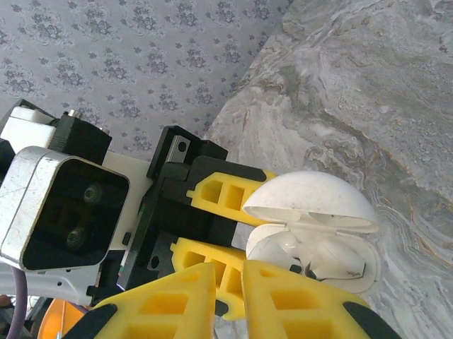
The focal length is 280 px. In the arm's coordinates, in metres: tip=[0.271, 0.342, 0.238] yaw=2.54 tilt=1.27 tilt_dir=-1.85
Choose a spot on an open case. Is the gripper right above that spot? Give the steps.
Open case: pixel (340, 272)
Spot straight below the gripper: below the picture
Error right in the picture ≈ 0.029 m
Error up in the picture ≈ -0.002 m
Picture right, in the arm's axes = (cos(yaw), sin(yaw)) = (cos(2.54), sin(2.54)) = (-0.824, 0.566)
Picture up, in the arm's axes = (-sin(yaw), cos(yaw)) = (-0.566, -0.824)
Move = error right × picture right + error up × picture up = 0.029 × (-0.824, 0.566) + (-0.002) × (-0.566, -0.824) = (-0.023, 0.018) m
Goal = tip + move = (0.271, 0.342) + (-0.023, 0.018) = (0.248, 0.360) m
Distance to move = √((-0.023)² + 0.018²) = 0.029 m
Lined up (within 0.02 m)? 0.029 ≥ 0.02, so no
